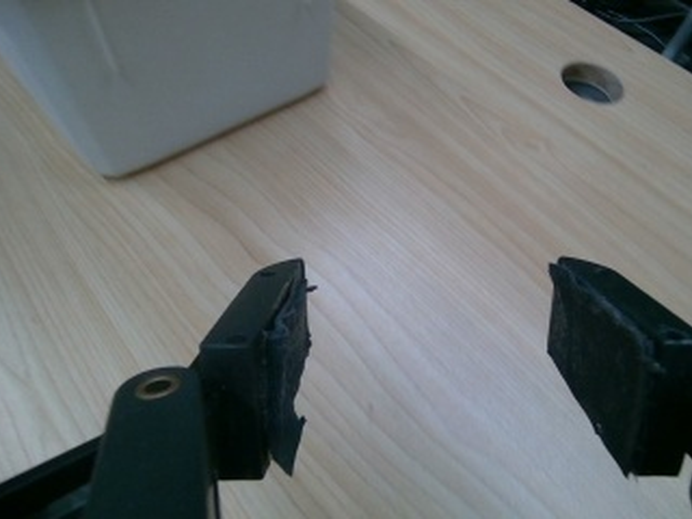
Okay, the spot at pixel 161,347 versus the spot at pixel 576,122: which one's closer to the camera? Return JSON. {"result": "spot at pixel 161,347"}
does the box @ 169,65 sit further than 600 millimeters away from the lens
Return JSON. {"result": false}
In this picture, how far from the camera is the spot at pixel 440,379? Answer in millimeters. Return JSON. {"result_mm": 217}
